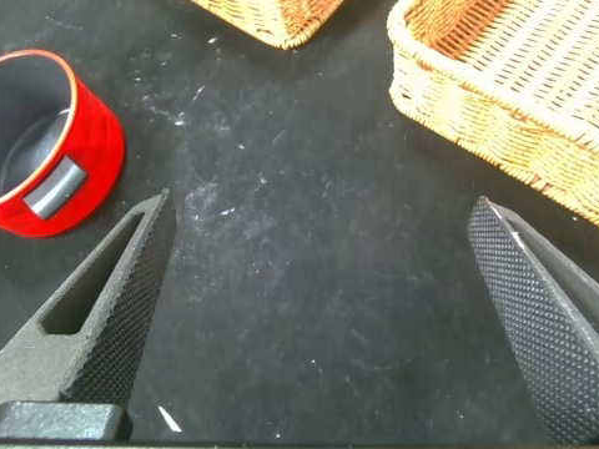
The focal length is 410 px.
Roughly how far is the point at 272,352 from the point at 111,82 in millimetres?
305

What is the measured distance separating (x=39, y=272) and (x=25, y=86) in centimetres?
16.9

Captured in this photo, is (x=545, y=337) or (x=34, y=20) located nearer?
(x=545, y=337)

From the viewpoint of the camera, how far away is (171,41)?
0.39m

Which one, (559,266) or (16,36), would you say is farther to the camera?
(16,36)

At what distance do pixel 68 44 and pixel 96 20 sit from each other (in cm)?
4.0

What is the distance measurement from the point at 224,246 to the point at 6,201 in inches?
6.13

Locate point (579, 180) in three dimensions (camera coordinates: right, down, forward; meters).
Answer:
(0.158, -0.025, 0.230)

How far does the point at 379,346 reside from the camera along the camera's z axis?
0.25 metres

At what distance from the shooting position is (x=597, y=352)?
75 millimetres

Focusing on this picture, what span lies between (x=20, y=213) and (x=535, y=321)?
33.3 centimetres

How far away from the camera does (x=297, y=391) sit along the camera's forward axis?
0.836 ft

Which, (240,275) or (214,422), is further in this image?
(240,275)

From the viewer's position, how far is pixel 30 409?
6.2cm

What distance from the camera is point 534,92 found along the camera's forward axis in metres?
0.28

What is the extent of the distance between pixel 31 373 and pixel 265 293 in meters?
0.22

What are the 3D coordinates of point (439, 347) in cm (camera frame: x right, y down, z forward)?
(8.4, 7.4, 24.4)

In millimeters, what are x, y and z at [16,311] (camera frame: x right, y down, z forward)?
(-231, 71, 323)

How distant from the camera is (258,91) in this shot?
1.132 ft

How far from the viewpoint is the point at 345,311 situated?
265 mm

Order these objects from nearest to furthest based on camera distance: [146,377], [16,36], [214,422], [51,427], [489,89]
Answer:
[51,427] < [489,89] < [214,422] < [146,377] < [16,36]

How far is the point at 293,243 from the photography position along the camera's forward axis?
0.950 feet

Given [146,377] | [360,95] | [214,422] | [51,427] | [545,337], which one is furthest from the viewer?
[360,95]
